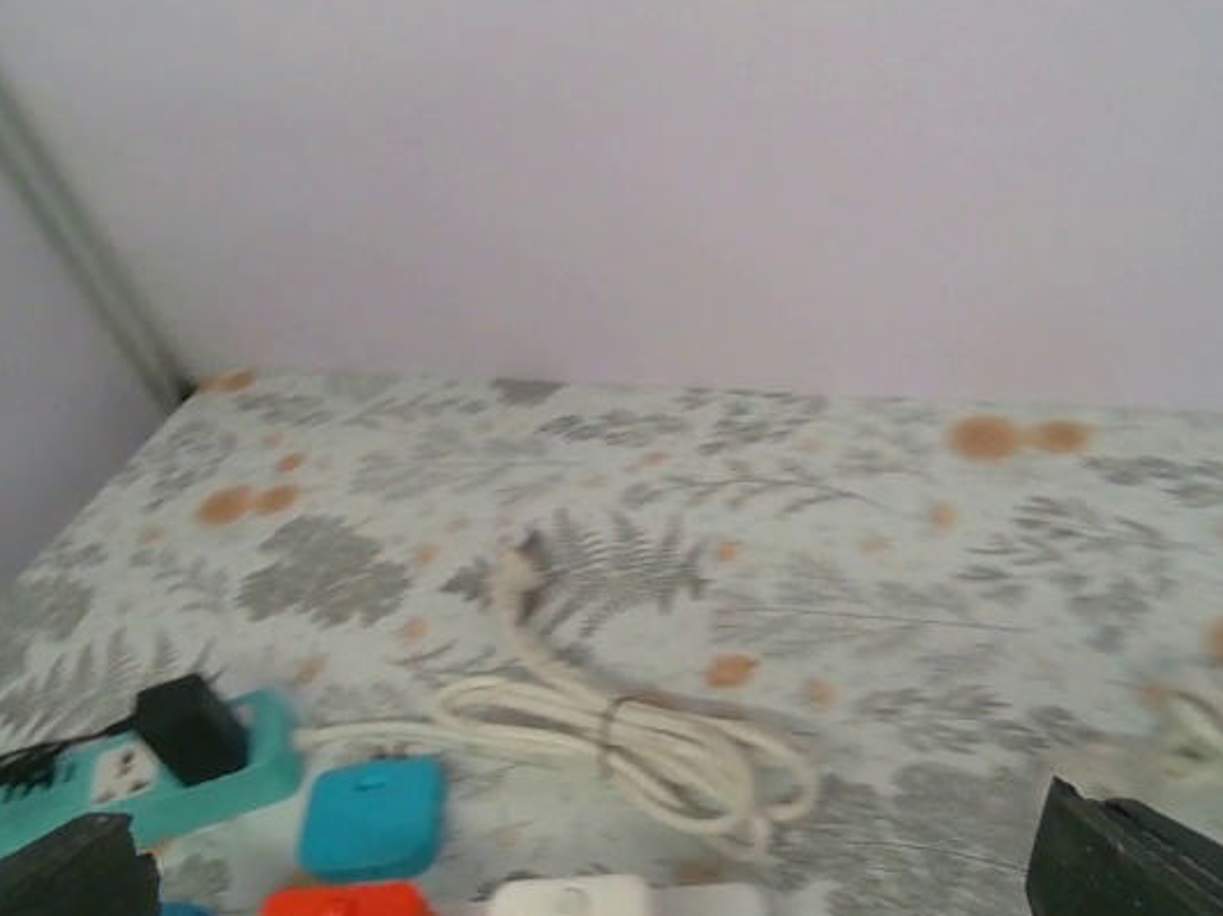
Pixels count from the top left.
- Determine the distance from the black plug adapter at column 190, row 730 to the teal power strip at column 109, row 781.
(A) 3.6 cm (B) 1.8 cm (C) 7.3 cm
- (C)
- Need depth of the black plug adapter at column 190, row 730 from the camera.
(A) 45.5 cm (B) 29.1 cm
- (A)
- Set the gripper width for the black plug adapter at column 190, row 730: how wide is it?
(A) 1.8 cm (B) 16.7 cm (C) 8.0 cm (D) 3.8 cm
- (D)
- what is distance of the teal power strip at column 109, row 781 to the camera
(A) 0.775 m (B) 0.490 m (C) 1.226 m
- (B)
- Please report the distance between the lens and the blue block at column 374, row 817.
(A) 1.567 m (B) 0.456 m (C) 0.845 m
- (B)
